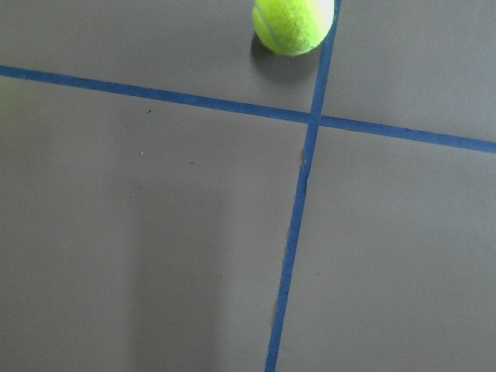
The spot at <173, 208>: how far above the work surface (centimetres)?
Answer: 0.0
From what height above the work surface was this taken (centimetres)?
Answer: 34.8
